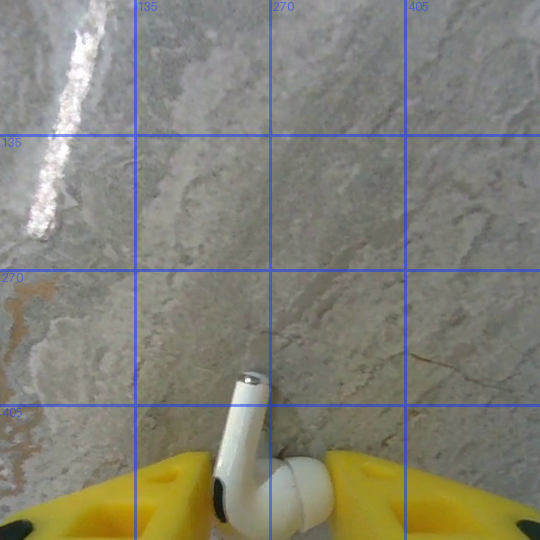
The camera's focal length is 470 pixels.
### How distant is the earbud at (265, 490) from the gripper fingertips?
Approx. 1.2 centimeters.

